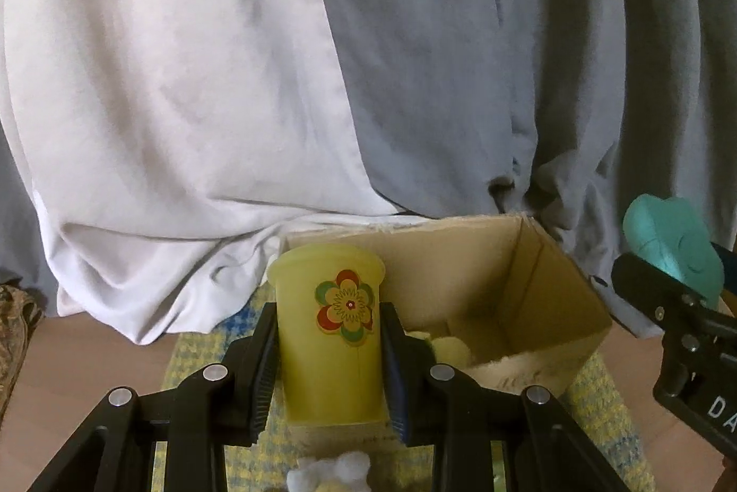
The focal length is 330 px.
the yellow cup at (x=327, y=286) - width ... 31 mm
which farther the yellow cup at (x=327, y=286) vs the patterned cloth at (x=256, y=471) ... The patterned cloth
